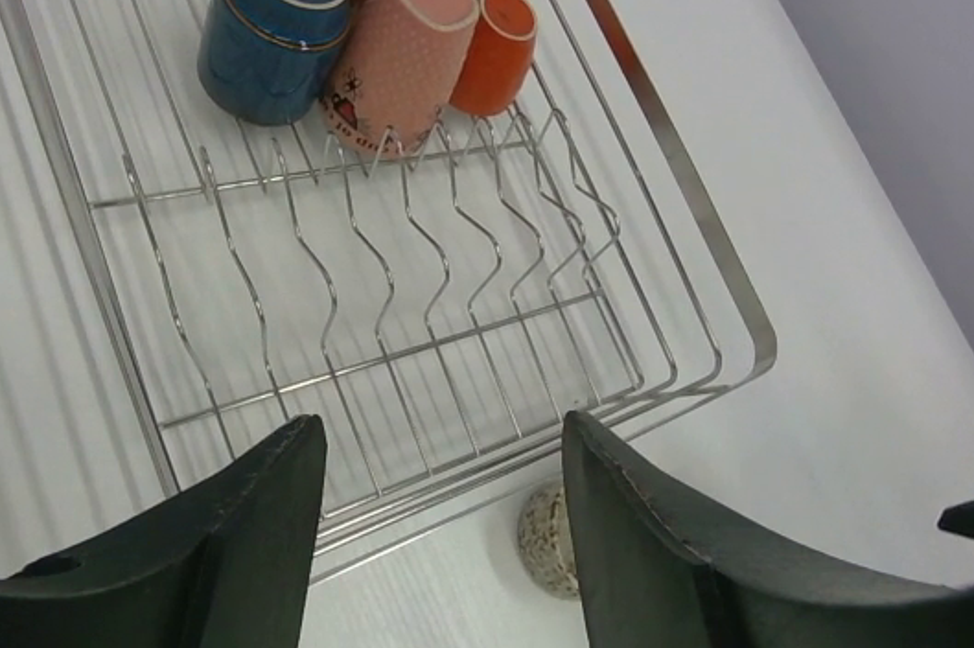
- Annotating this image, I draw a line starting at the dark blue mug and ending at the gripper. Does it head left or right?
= right
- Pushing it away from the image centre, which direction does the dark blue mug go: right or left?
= left
